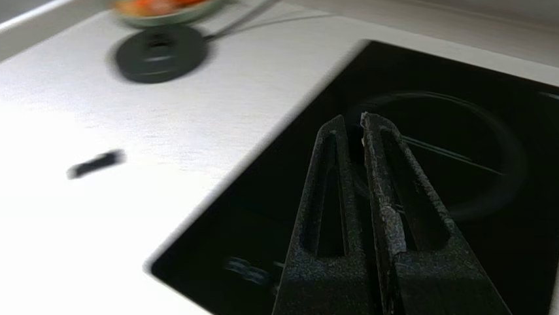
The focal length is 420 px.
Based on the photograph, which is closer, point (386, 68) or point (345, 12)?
point (386, 68)

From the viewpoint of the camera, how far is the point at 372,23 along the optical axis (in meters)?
0.624

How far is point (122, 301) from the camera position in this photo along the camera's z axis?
35.9cm

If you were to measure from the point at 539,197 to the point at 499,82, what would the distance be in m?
0.181

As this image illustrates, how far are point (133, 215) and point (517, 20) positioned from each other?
0.519 metres

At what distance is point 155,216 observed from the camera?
41.6 cm

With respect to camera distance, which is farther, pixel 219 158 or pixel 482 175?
pixel 219 158

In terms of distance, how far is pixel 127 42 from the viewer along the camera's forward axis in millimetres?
632

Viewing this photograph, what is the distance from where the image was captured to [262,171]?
1.433ft

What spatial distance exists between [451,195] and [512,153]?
0.295 ft

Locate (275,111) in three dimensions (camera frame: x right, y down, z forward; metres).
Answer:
(-0.004, -0.056, 0.507)

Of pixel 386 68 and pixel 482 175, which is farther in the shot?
pixel 386 68

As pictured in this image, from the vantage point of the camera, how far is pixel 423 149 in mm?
426

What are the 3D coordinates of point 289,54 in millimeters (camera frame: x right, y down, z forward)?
(15, -147, 594)

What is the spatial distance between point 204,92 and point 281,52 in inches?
5.04

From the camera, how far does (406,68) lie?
53.2 centimetres

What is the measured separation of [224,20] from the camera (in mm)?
689

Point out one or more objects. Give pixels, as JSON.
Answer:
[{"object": "black cooktop", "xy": [430, 165]}]
